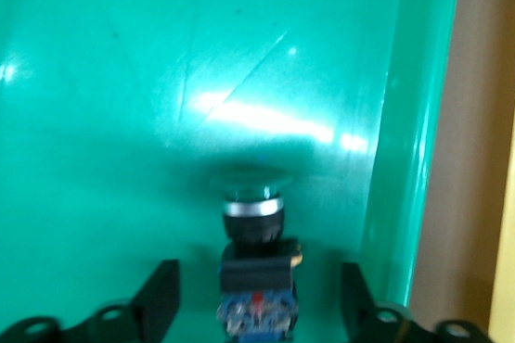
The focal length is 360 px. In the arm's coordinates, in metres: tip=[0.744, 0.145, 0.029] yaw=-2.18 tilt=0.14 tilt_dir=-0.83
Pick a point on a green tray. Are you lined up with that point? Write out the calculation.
Green tray: at (165, 57)
Where the gripper would land: (262, 277)
Gap right in the image ≈ -0.050 m
Gap up in the image ≈ 0.109 m
Image right, in the arm's axes = (cos(yaw), sin(yaw)) = (cos(-2.18), sin(-2.18)) = (-0.572, -0.820)
Image up, in the arm's axes = (-sin(yaw), cos(yaw)) = (0.820, -0.572)
Move = gap right × image right + gap up × image up = -0.050 × (-0.572, -0.820) + 0.109 × (0.820, -0.572) = (0.118, -0.021) m
Goal = tip + move = (0.744, 0.145) + (0.118, -0.021) = (0.862, 0.124) m
Length of the move = √(0.118² + (-0.021)²) = 0.120 m
Lined up (within 0.02 m)? 0.120 ≥ 0.02, so no
